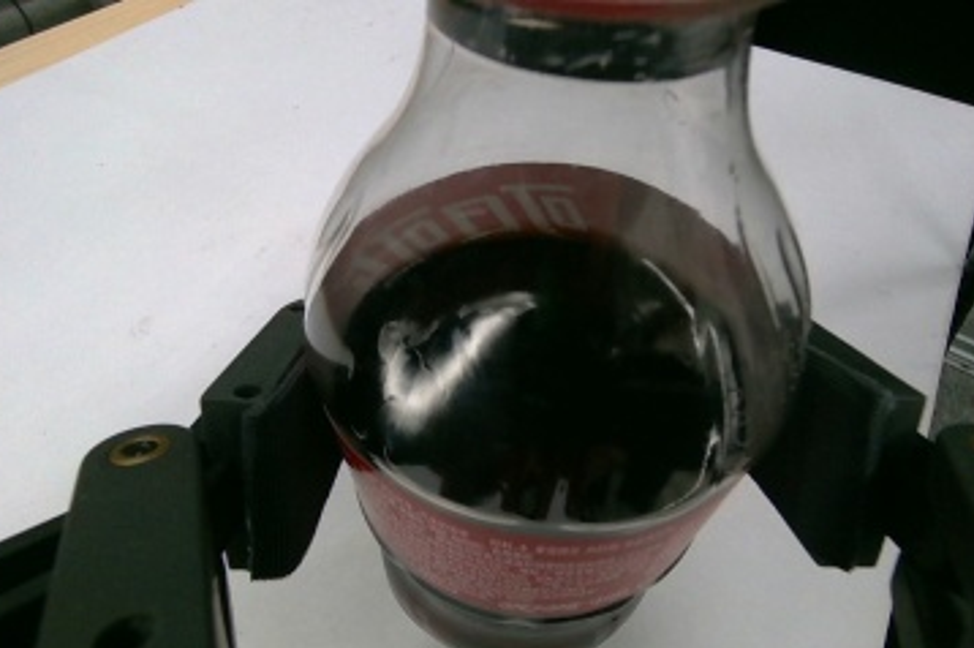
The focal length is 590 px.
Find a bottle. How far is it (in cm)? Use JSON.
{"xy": [559, 317], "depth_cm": 6.2}
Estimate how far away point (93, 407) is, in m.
0.211
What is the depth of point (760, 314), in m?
0.069
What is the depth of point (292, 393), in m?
0.078
